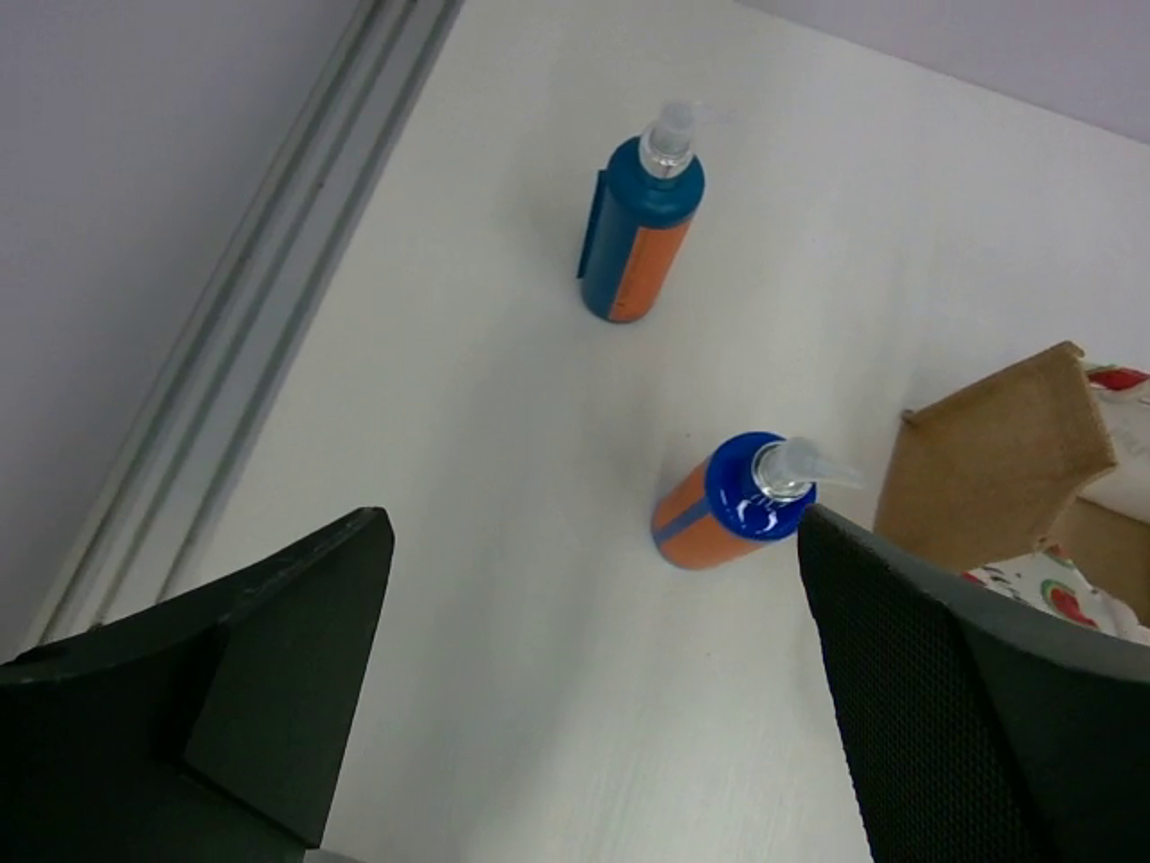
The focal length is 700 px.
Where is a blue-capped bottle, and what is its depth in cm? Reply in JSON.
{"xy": [649, 189], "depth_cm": 37.5}
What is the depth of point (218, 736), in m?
0.084
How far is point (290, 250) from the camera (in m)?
0.509
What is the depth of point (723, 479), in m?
0.336
